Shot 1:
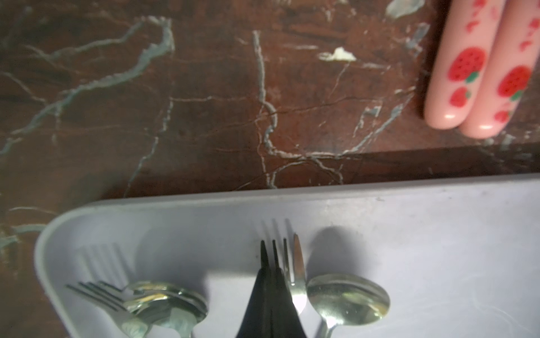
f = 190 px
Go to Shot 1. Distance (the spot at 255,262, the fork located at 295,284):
0.9 inches
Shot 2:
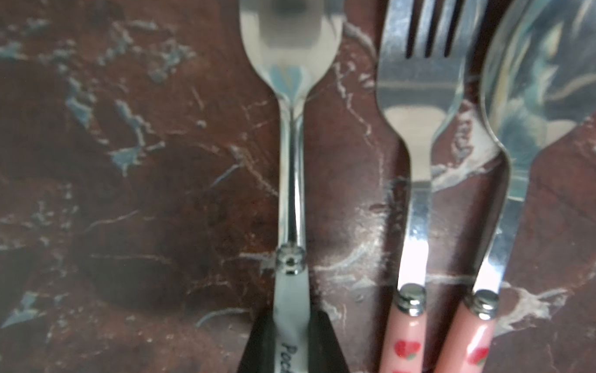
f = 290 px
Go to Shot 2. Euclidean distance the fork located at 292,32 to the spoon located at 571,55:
2.4 inches
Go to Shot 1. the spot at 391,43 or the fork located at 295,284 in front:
The spot at 391,43
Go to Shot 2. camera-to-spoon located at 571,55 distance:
2.5 inches
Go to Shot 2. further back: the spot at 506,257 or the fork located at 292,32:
The spot at 506,257
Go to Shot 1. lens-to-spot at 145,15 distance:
2.7 inches
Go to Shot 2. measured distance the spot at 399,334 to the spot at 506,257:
1.5 inches
